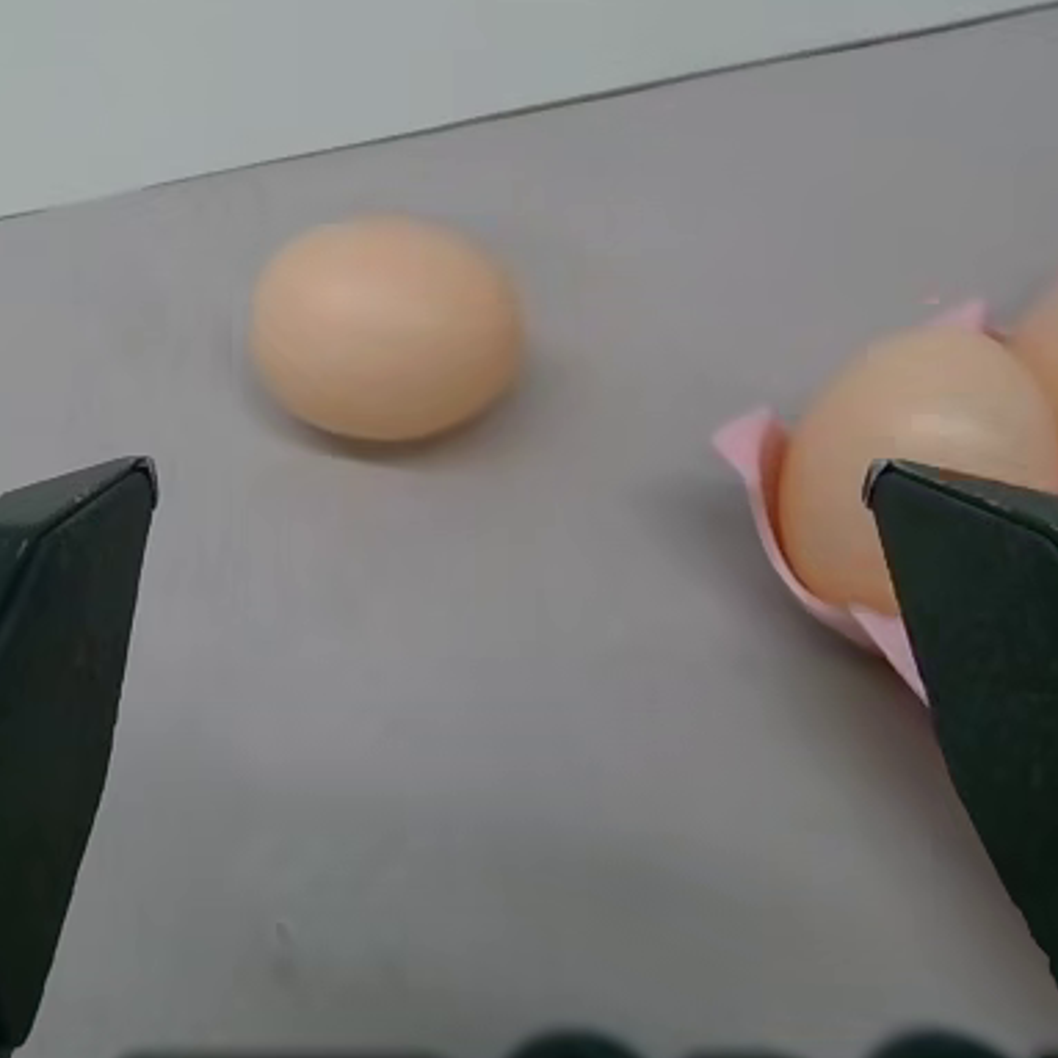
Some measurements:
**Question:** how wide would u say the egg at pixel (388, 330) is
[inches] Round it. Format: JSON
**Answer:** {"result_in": 2}

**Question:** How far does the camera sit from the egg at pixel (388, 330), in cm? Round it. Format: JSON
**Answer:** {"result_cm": 19}

